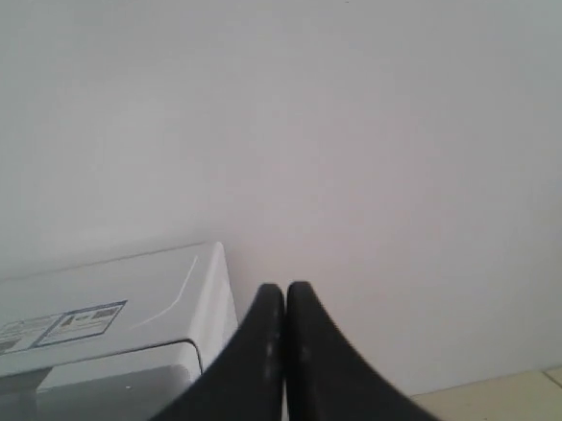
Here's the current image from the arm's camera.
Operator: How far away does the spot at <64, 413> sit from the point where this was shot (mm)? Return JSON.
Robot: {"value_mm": 250}
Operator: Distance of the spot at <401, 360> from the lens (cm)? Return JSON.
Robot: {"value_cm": 61.5}
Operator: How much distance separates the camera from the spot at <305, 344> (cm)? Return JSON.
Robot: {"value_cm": 8.7}
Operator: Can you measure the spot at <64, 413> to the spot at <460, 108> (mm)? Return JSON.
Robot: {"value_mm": 490}
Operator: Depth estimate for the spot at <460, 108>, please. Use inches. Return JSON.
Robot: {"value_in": 21.5}
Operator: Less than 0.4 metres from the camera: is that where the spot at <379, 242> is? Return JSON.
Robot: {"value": false}
